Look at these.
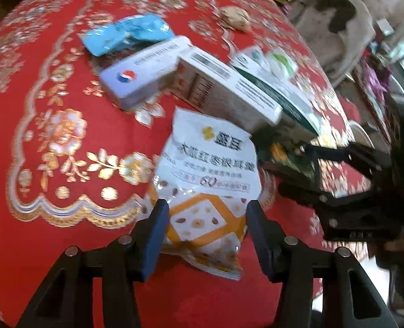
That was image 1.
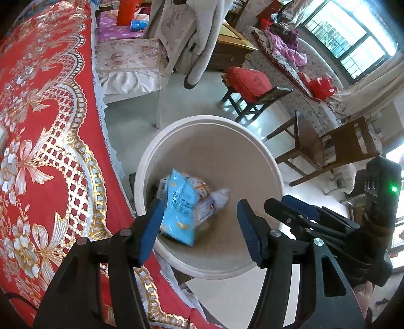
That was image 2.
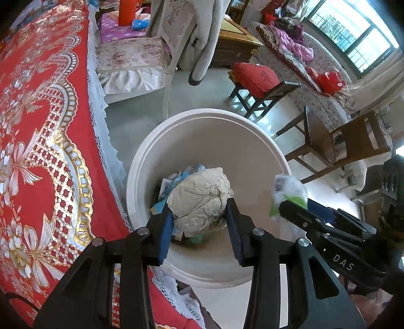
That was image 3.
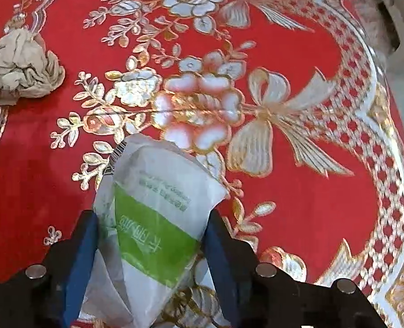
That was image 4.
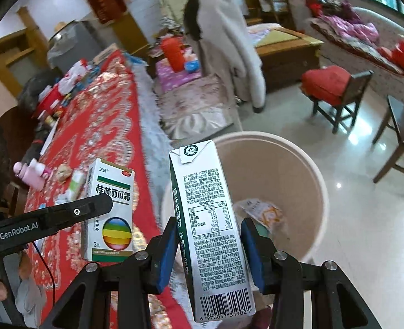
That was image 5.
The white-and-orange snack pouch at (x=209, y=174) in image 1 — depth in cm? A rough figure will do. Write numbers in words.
fourteen centimetres
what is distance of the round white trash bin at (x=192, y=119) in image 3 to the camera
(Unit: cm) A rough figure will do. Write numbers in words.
twenty-two centimetres
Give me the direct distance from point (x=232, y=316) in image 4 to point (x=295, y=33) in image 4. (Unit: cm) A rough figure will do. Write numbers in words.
seventeen centimetres
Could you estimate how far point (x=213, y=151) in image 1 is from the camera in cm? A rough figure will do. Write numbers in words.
fifteen centimetres
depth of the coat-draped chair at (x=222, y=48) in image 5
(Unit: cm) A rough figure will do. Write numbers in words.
forty-eight centimetres
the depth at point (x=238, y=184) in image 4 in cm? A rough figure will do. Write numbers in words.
fourteen centimetres
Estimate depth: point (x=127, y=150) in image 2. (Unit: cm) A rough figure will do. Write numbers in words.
eighty-six centimetres
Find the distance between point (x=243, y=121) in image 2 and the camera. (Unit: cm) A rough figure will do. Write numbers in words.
one hundred thirty-three centimetres
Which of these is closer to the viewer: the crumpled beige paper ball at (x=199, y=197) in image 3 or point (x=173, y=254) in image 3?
the crumpled beige paper ball at (x=199, y=197) in image 3
